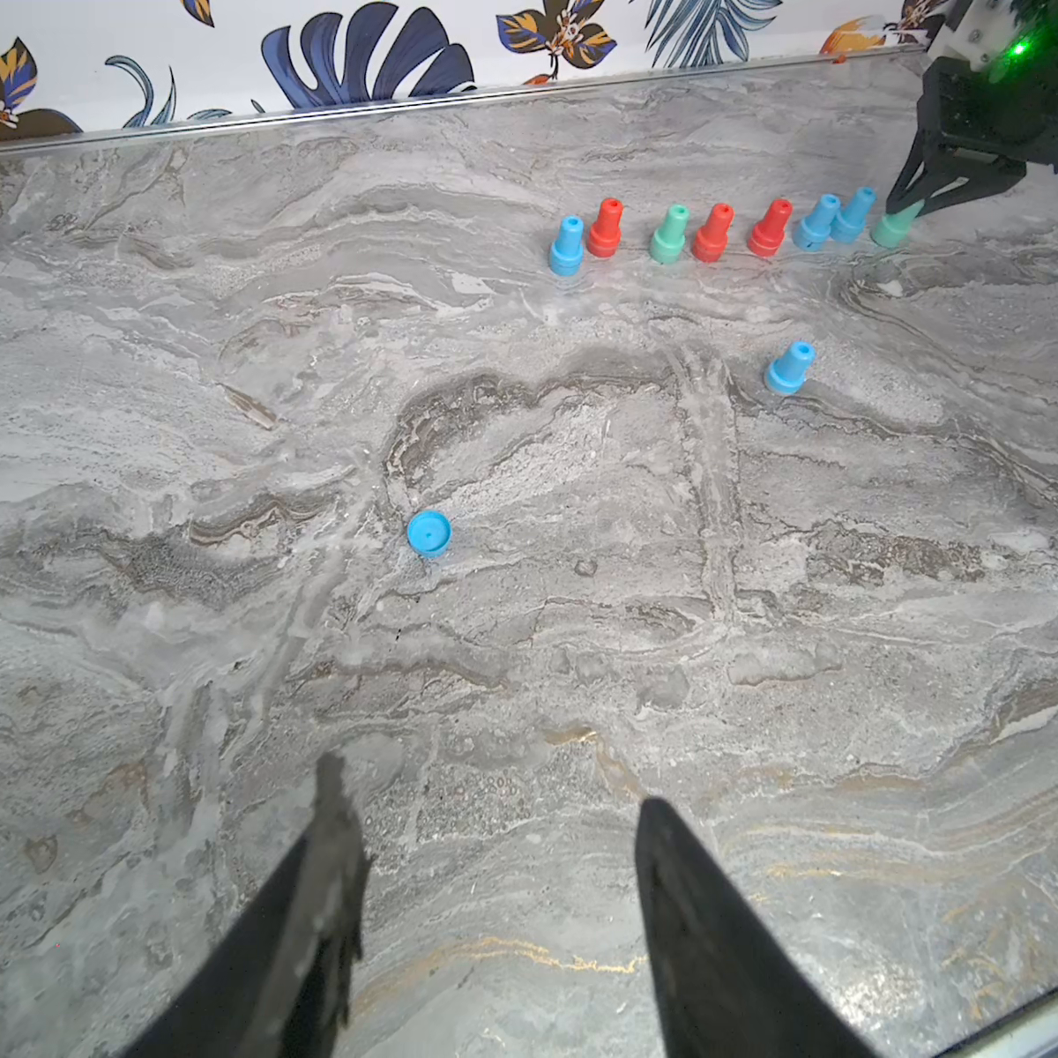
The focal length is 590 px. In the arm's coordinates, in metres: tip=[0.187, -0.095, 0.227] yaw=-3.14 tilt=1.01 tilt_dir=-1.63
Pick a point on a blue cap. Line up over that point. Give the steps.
Blue cap: at (426, 531)
Spot straight below the gripper: (458, 860)
Error right in the image ≈ -0.025 m
Error up in the image ≈ 0.161 m
Image right, in the arm's axes = (cos(yaw), sin(yaw)) = (cos(-3.14), sin(-3.14)) = (-1.000, -0.002)
Image up, in the arm's axes = (-sin(yaw), cos(yaw)) = (0.002, -1.000)
Move = error right * image right + error up * image up = -0.025 * (-1.000, -0.002) + 0.161 * (0.002, -1.000) = (0.025, -0.161) m
New position = tip + move = (0.187, -0.095) + (0.025, -0.161) = (0.212, -0.256) m
Length of the move = sqrt(0.025^2 + (-0.161)^2) = 0.163 m
Lined up to begin with (within 0.02 m)? 0.163 >= 0.02, so no
